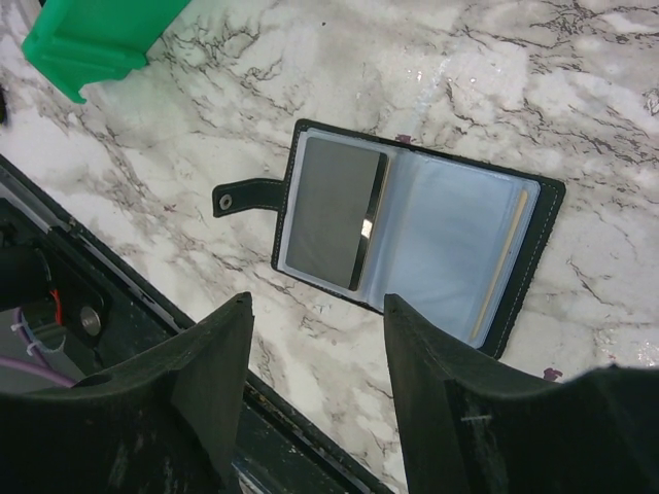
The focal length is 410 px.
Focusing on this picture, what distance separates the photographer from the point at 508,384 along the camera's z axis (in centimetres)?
6.6

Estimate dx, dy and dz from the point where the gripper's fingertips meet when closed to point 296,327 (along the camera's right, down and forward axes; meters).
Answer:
(-0.021, 0.037, 0.142)

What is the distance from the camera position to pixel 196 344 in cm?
9.6

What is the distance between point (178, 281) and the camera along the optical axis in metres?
0.339

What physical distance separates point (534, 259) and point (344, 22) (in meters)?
0.170

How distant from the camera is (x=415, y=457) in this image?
89 millimetres

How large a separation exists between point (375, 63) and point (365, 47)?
1.1 cm

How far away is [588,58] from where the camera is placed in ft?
0.602

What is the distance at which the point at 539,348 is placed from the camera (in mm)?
218

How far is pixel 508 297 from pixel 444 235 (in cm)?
4.7

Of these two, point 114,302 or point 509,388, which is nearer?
point 509,388

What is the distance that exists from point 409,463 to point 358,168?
0.558ft

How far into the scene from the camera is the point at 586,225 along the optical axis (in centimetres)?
19.7

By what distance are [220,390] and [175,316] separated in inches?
10.80

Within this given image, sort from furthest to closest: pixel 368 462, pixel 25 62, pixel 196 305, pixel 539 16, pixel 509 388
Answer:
pixel 25 62 → pixel 196 305 → pixel 368 462 → pixel 539 16 → pixel 509 388

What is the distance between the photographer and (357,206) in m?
0.240

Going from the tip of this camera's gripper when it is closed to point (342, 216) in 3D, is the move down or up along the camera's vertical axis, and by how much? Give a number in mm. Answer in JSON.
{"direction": "up", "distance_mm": 40}

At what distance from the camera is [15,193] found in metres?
0.432

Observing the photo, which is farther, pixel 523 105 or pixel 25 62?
pixel 25 62

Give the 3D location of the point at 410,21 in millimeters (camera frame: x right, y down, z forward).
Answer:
(42, -123, 216)

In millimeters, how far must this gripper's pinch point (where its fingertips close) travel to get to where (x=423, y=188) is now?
103

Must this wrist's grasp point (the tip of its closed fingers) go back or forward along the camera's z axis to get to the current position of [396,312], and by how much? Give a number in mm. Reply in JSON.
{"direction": "back", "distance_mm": 29}

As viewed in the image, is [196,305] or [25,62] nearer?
[196,305]

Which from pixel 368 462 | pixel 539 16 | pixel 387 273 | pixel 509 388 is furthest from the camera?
pixel 368 462

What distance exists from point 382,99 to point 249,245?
13.8 centimetres

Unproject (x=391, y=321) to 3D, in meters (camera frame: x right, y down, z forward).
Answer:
(0.018, 0.022, 0.122)

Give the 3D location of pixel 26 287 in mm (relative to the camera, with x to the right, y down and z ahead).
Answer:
(-300, 37, 390)
